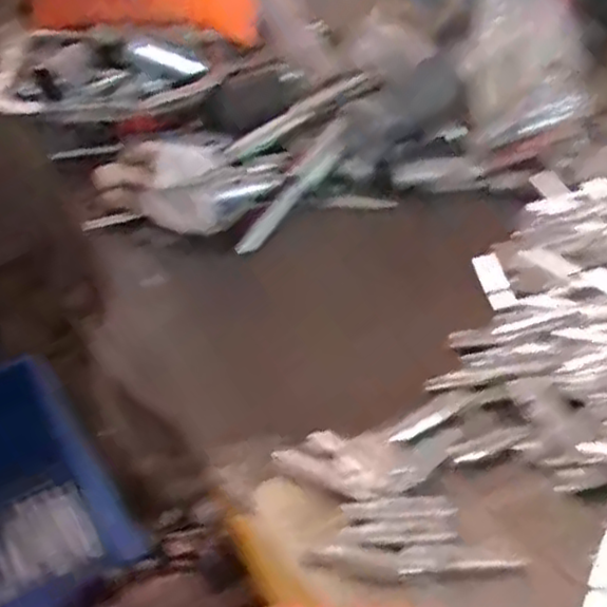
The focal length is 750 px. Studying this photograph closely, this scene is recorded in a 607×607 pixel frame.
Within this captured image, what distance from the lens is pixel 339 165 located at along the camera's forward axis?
583 mm

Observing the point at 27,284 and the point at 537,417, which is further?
the point at 27,284

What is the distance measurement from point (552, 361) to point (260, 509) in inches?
7.26

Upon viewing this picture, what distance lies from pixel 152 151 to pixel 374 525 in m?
0.290

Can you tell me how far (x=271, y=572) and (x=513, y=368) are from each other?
178mm

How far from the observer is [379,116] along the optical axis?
589 mm

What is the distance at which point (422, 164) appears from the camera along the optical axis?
59.7 centimetres

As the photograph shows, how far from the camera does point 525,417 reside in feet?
1.327

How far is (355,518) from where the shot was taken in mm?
355

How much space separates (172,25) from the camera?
65.8 cm

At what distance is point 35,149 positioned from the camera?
1.919 feet

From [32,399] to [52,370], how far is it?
4.5 centimetres

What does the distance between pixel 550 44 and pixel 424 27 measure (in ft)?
0.375

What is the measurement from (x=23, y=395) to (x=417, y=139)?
1.631ft

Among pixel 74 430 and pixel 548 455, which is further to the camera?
pixel 74 430

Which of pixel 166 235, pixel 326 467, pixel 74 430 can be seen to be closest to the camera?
pixel 326 467

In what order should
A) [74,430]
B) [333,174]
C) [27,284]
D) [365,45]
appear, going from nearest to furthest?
[333,174], [365,45], [27,284], [74,430]

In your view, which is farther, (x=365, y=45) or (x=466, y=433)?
(x=365, y=45)

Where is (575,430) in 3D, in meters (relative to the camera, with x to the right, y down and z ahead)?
(0.142, 0.066, 0.395)

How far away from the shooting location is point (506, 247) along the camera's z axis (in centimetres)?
52.6

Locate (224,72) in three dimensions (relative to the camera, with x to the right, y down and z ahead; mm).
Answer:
(-64, -185, 599)

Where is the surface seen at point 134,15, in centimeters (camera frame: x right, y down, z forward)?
(-14.2, -24.3, 62.6)

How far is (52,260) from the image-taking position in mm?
742
